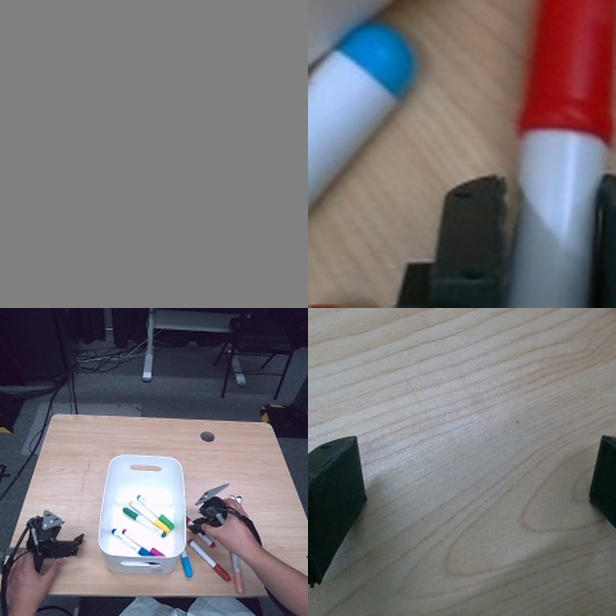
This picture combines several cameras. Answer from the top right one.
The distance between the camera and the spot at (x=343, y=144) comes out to 11.4cm.
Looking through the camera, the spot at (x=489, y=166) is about 11.8cm away.
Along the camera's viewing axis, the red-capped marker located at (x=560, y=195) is 8.5cm out.
